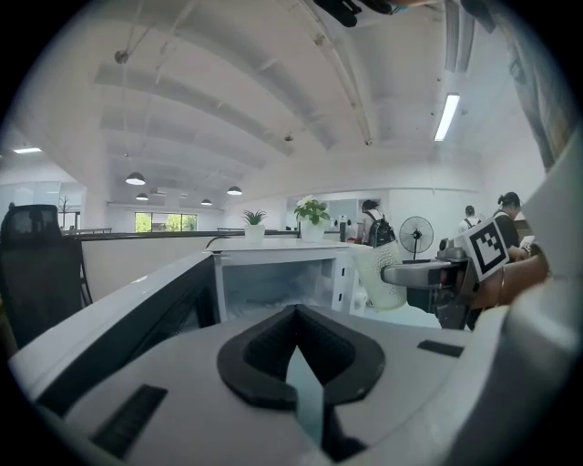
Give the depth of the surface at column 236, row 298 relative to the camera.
43.3cm.

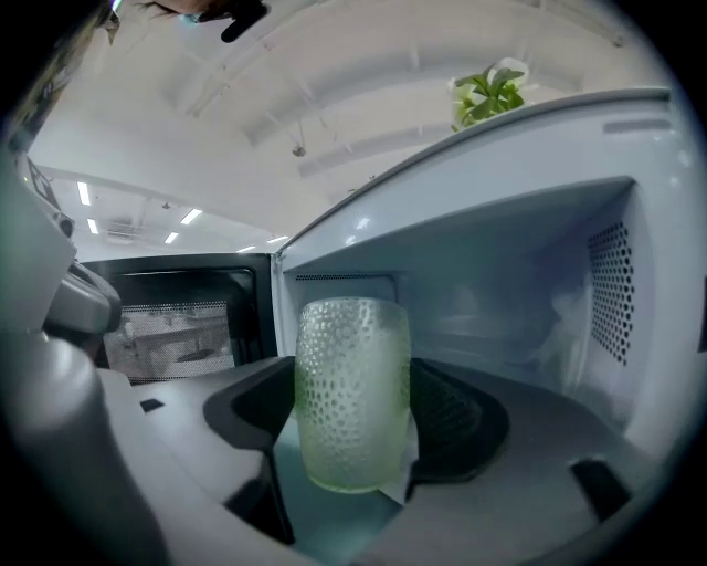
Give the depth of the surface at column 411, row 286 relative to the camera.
38.1cm.

